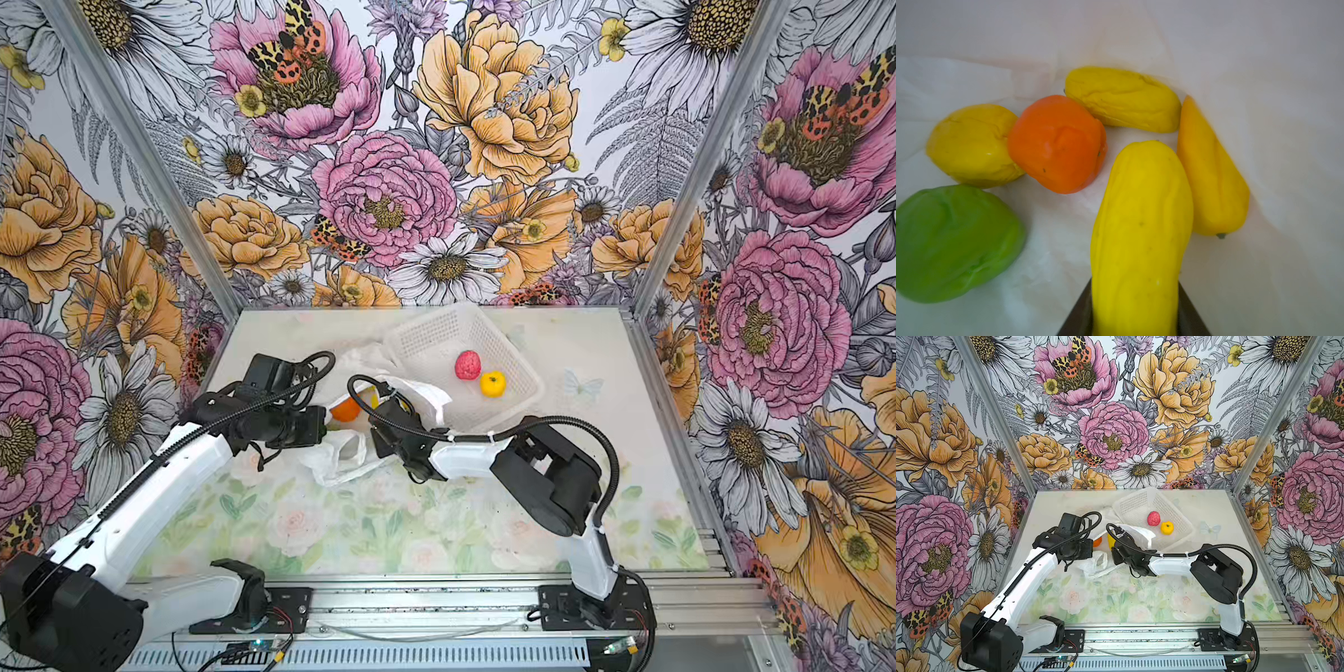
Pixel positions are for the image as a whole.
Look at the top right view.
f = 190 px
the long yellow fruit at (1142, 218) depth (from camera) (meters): 0.077
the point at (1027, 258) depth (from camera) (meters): 0.152
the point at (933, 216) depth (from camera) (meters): 0.126
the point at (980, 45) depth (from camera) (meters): 0.335
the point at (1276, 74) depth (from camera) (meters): 0.187
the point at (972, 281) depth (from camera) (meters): 0.131
